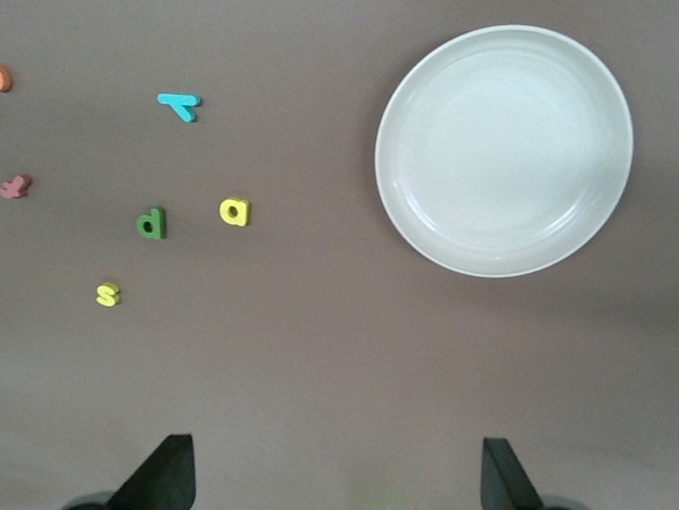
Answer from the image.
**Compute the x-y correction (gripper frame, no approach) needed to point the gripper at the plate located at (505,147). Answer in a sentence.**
The alignment correction needed for the plate located at (505,147) in the gripper's frame is 12.0 cm right and 13.2 cm up.

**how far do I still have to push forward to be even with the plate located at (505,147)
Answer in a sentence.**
The approach depth from the fingertips to the plate located at (505,147) is about 25.2 cm.

